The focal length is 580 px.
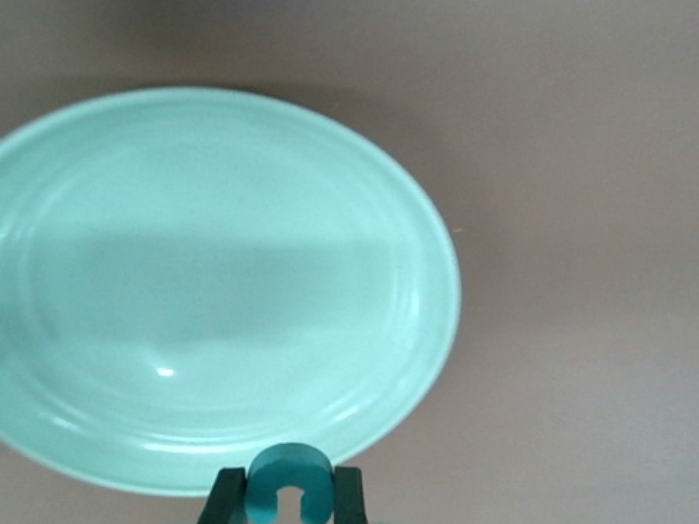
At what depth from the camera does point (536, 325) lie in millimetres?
285

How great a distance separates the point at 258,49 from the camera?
18.9cm

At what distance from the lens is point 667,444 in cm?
36.7

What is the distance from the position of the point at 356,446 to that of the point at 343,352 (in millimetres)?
47

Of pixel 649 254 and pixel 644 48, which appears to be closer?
pixel 644 48

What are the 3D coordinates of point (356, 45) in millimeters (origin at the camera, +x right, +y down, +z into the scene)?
(2, -72, 194)

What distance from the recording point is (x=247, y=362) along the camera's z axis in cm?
25.6

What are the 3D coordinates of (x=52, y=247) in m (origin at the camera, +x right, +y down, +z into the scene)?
(-0.109, -0.005, 0.206)

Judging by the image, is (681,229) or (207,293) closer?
(207,293)

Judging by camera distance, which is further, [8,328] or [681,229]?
[681,229]

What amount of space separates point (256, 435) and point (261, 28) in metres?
0.185

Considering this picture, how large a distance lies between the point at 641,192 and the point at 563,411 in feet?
0.457

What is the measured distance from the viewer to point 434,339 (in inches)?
9.58

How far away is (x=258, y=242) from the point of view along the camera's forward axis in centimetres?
22.3

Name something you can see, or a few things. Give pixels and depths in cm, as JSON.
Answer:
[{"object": "green plate", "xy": [184, 291], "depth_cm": 23.0}]

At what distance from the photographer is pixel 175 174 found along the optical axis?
7.91 inches

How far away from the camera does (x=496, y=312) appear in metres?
0.275

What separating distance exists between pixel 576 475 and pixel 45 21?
37.5 cm
